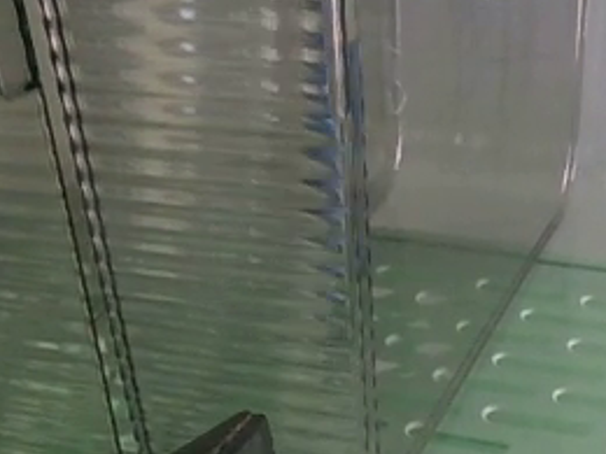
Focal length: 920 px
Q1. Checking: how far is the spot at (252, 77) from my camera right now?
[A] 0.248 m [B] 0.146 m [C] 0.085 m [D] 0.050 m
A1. [B]

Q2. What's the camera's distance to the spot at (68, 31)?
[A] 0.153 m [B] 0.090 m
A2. [A]

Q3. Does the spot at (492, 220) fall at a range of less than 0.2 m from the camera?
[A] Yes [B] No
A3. [B]

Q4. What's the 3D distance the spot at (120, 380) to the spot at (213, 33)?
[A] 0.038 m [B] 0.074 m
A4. [B]

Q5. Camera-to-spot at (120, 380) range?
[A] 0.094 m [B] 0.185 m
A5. [B]

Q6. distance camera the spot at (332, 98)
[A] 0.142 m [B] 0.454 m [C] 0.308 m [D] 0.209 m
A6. [A]

